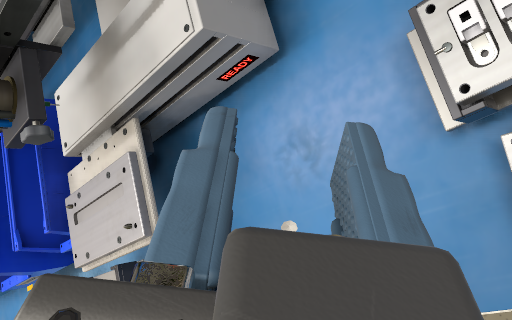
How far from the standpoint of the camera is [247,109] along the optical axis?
0.457m

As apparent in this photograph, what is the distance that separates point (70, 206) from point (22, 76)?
0.653 ft

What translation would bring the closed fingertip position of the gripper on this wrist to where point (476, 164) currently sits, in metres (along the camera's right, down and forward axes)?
(0.145, 0.008, 0.141)

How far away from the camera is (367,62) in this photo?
14.10 inches

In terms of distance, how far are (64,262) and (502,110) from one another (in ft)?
2.198

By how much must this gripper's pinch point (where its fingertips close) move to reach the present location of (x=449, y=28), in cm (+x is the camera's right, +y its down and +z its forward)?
(11.0, -7.8, 10.8)

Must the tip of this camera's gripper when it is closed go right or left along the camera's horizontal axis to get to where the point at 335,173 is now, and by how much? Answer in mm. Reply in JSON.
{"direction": "right", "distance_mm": 18}

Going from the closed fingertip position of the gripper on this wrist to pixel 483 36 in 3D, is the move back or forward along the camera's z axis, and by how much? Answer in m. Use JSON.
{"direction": "forward", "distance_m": 0.098}

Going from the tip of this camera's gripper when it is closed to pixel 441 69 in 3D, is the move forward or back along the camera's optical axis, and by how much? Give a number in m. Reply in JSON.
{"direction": "forward", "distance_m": 0.112}

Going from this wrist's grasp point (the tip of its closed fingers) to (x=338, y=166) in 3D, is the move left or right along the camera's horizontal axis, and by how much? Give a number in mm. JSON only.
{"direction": "right", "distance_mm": 18}

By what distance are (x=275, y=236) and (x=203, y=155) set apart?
7.0cm

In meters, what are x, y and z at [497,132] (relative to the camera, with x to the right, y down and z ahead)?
(0.166, -0.019, 0.290)

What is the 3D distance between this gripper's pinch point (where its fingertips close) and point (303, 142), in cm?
24.9

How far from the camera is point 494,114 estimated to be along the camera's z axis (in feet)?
0.956

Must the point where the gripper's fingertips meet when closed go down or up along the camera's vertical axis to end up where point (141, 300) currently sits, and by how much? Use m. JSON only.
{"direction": "down", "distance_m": 0.028}

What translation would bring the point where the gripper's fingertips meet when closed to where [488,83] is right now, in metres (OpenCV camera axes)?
(0.126, -0.040, 0.093)

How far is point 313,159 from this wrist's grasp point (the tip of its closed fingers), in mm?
242

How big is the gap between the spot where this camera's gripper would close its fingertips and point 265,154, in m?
0.280

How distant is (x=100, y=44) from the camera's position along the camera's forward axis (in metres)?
0.456

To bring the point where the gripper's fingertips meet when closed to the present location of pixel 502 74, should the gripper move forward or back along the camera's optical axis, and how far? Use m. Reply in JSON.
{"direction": "forward", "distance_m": 0.088}
